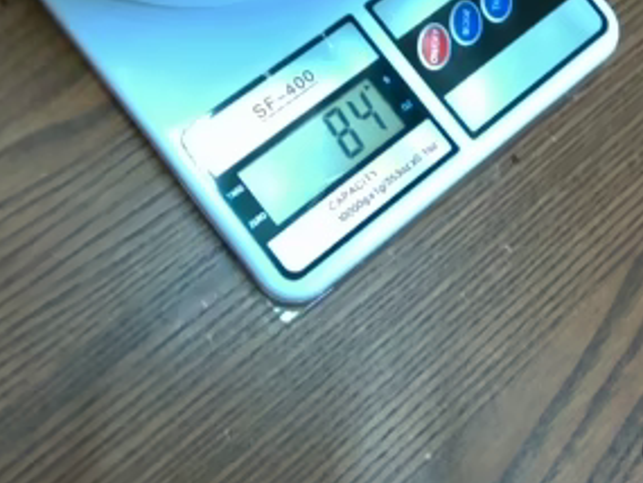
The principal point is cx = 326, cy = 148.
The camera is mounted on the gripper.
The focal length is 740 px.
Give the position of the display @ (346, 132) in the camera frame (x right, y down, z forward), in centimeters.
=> (0.6, -0.5, 22.6)
